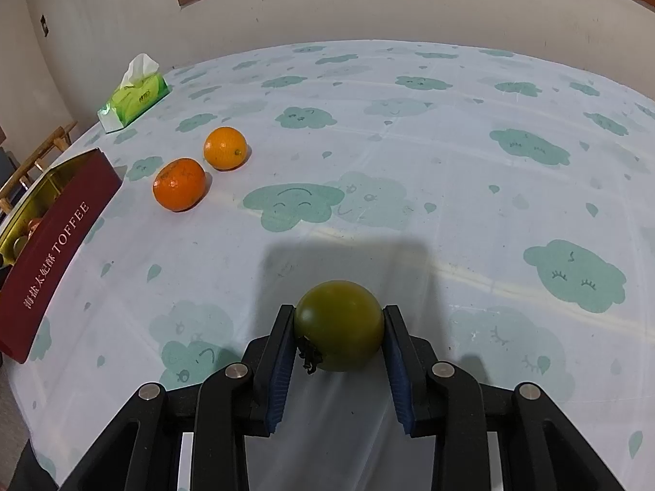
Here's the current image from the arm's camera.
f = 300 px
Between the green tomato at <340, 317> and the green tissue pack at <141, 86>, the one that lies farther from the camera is the green tissue pack.
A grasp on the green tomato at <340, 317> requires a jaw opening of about 3.2 centimeters.
